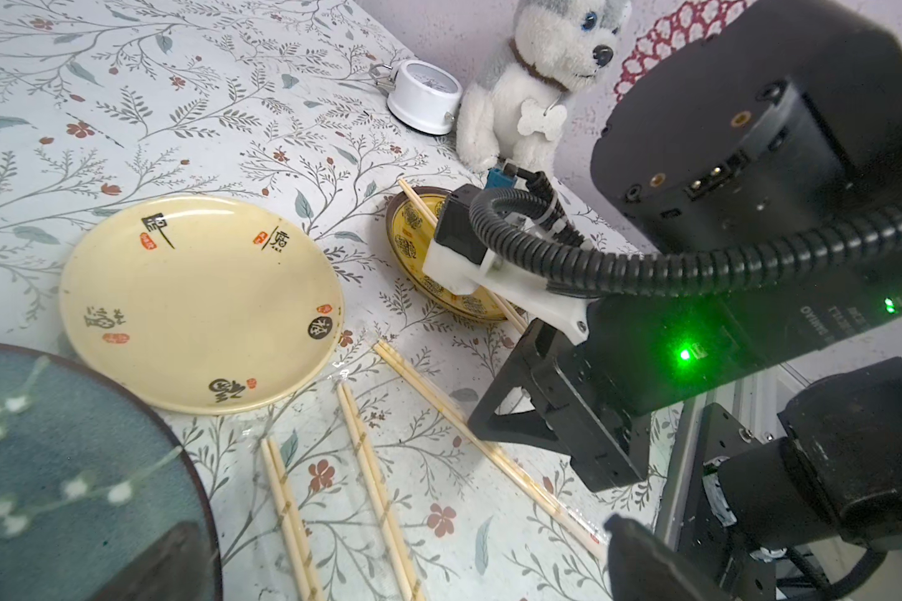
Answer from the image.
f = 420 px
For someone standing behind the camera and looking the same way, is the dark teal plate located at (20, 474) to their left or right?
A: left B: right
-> A
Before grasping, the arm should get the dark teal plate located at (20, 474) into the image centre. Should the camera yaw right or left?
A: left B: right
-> A
